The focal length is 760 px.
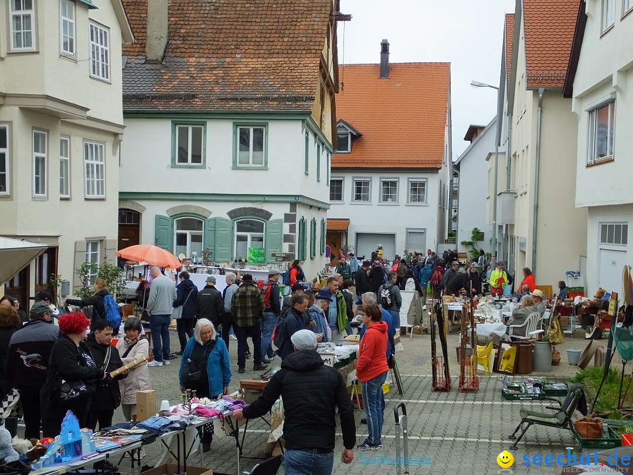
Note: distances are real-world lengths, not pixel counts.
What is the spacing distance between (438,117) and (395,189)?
17.9 ft

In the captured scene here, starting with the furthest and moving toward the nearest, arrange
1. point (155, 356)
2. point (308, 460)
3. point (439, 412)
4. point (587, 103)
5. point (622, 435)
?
point (587, 103)
point (155, 356)
point (439, 412)
point (622, 435)
point (308, 460)

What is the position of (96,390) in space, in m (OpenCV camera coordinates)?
(-2.30, 1.60, 7.96)

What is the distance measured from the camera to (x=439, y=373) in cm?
1377

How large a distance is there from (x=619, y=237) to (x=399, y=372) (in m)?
6.14

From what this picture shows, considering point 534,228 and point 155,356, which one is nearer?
point 155,356

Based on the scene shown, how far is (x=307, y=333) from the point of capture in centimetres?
674

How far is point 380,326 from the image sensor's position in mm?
9336

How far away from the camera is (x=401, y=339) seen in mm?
19953

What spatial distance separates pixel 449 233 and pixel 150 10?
34537 mm

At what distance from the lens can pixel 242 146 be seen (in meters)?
24.5

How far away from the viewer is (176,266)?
58.1ft

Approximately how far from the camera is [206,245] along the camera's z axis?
24.6 m

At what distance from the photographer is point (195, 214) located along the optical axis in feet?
81.1

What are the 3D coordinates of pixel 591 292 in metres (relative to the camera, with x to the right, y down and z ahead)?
(6.82, 1.36, 18.91)

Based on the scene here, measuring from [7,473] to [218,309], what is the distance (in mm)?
8448

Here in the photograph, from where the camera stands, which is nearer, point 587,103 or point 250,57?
point 587,103

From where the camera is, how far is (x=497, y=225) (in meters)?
35.7

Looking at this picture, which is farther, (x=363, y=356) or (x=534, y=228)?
(x=534, y=228)

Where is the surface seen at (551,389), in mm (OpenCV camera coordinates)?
(3316, 2141, 10750)

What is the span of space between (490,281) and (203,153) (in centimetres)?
1014

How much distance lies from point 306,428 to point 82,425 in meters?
2.69

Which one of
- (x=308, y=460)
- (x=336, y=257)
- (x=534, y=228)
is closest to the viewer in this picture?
(x=308, y=460)
